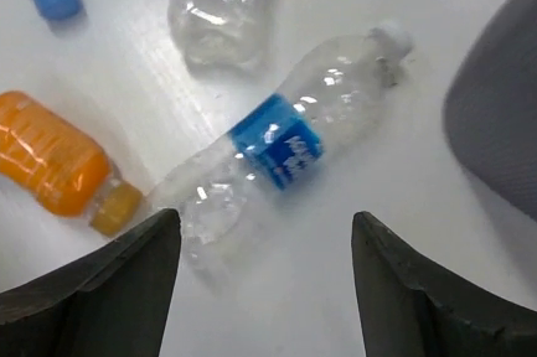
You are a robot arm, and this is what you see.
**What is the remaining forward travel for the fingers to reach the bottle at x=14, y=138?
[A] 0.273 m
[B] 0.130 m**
B

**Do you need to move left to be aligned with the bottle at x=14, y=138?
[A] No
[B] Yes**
B

